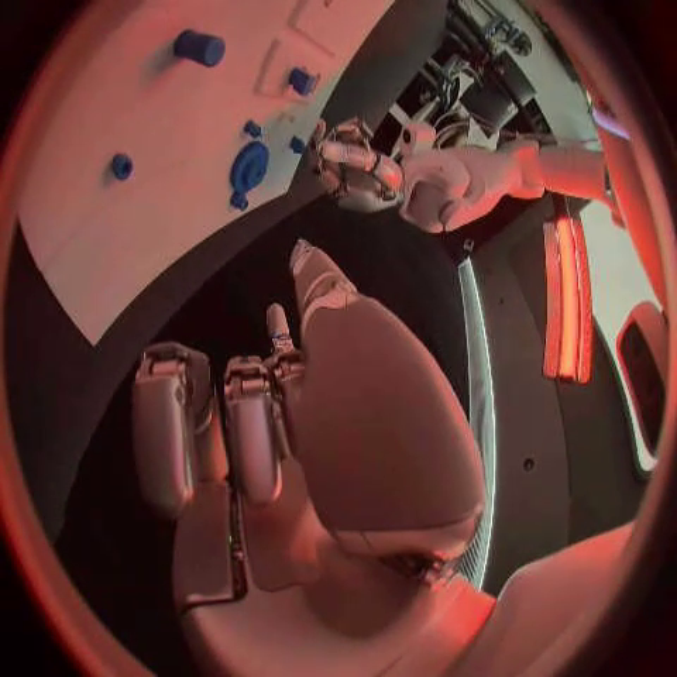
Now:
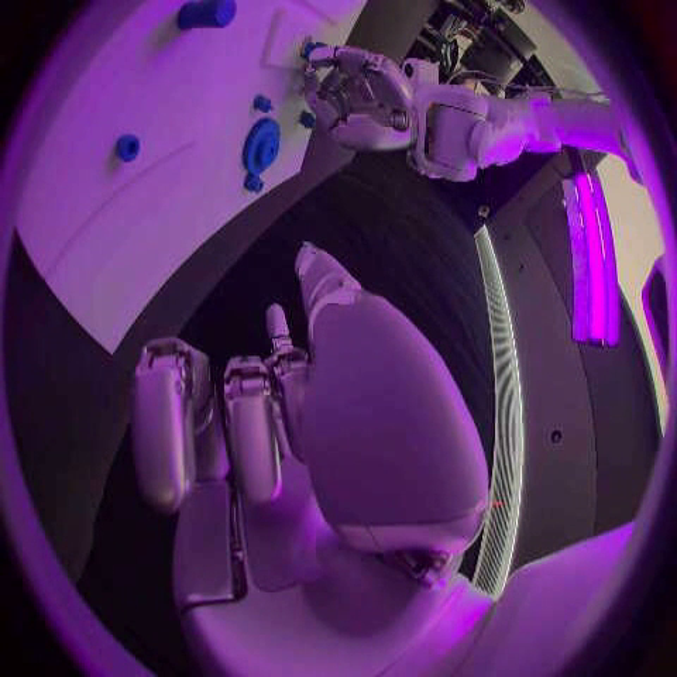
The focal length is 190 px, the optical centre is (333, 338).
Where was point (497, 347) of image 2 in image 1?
[473, 377]
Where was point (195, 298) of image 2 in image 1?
[176, 301]
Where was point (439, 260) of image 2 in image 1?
[420, 288]
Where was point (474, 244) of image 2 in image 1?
[457, 275]
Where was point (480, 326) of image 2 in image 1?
[458, 355]
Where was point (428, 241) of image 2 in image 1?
[411, 269]
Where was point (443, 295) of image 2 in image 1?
[422, 323]
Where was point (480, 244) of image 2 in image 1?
[463, 276]
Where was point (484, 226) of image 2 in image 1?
[468, 259]
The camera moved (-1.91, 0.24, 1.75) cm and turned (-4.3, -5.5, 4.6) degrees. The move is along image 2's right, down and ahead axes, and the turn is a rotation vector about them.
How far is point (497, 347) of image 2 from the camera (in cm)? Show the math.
Same point in image 1: (473, 377)
Lens distortion: too large to triangulate
Estimated depth ~ 120.4 cm
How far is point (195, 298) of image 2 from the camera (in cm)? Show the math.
Same point in image 1: (176, 301)
Lens distortion: too large to triangulate
Estimated depth ~ 25.2 cm
